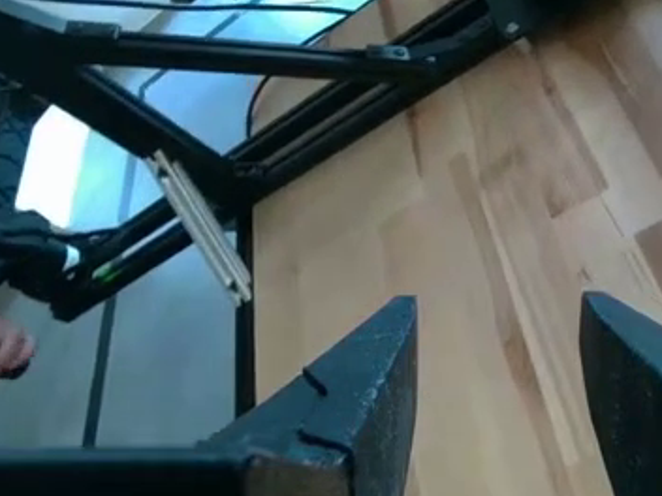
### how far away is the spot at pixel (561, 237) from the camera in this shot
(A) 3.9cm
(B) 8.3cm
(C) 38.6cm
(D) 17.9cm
C

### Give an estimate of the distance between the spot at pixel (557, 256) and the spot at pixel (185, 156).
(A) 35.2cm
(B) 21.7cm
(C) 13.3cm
A

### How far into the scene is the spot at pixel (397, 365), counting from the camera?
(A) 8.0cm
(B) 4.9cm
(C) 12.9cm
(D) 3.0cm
A

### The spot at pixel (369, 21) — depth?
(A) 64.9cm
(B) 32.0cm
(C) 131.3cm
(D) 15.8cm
A

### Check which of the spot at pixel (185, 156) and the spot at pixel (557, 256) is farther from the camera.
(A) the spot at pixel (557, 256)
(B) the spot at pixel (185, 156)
B

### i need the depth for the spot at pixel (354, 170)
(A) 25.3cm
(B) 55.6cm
B

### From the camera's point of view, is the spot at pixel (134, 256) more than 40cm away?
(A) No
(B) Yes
B

